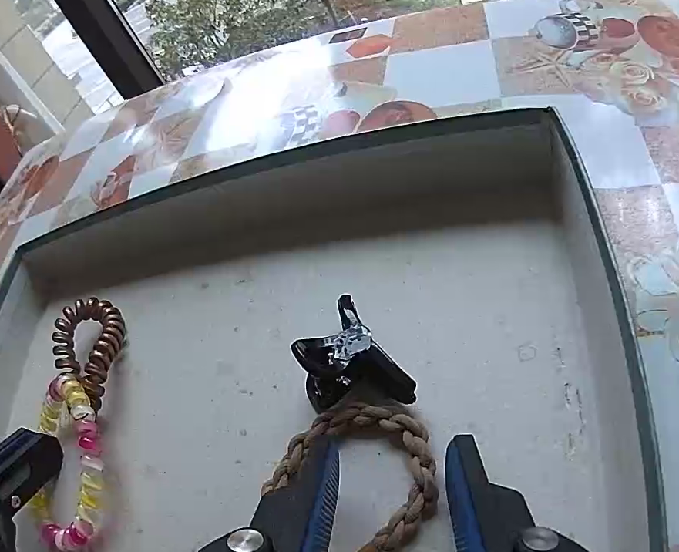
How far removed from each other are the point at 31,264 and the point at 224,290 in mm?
145

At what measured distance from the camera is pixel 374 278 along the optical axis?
0.558 feet

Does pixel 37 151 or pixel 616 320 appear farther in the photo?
pixel 37 151

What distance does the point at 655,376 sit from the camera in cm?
11.8

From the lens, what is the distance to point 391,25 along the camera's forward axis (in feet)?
0.976

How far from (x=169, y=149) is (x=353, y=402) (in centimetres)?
23.2

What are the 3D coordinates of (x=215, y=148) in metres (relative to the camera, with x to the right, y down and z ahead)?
(-0.075, -0.078, 0.273)

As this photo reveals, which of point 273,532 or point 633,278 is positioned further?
point 633,278

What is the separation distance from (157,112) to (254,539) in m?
0.348

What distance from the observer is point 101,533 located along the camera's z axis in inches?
5.87

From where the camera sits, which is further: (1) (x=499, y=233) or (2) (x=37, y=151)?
(2) (x=37, y=151)

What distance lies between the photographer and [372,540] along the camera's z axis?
0.372 ft

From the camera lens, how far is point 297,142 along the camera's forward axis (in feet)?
0.804

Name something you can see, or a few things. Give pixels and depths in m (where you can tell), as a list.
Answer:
- black clip (352, 366): 0.134 m
- tan braided cord bracelet (394, 422)
- rope band (401, 468)

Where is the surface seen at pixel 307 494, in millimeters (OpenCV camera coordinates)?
(-7, 45, 91)

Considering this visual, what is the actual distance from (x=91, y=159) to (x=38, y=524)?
0.948 feet

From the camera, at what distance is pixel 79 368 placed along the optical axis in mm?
186

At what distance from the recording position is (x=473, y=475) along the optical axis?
94 mm
